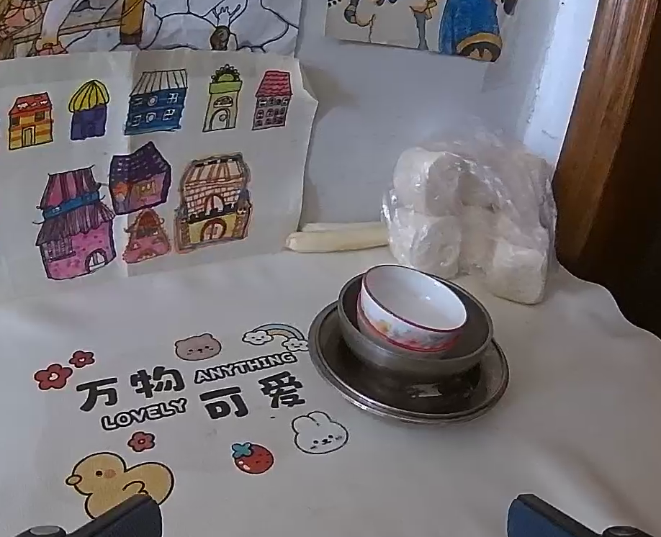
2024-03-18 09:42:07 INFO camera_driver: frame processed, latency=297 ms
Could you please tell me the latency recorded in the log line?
The recorded latency is 297 ms.
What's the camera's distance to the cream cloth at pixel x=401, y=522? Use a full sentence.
The cream cloth at pixel x=401, y=522 has a depth from the camera of 31 cm.
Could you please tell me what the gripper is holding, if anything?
The gripper isn't holding anything; its jaws are open and empty.
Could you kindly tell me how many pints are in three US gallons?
There are 24 US pints in three US gallons.
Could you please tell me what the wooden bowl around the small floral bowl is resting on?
The bowl around the small floral one is metal rather than wooden, and it is resting on a metal dish.
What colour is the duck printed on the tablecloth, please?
Yellow
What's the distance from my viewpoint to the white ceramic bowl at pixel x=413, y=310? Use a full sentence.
Looking through the camera, the white ceramic bowl at pixel x=413, y=310 is about 41 cm away.
